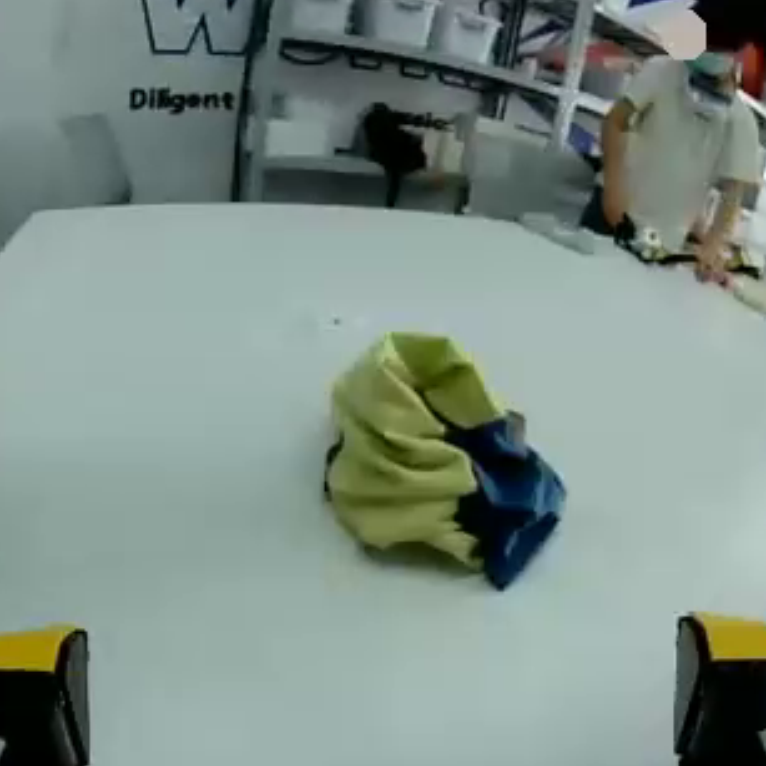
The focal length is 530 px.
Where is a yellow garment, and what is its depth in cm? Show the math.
Position in the image: (400, 480)
Edge pixels: (398, 542), (425, 334)
Span in pixels = sqrt((425 - 398)**2 + (542 - 334)**2) = 210 px
True span ~ 14.2 cm
Distance from the camera = focal length * true span / span in pixels = 530 * 14.2 / 210 = 35.8 cm
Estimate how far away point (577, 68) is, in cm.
217.7
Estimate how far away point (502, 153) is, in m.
2.267
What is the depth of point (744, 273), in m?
1.522
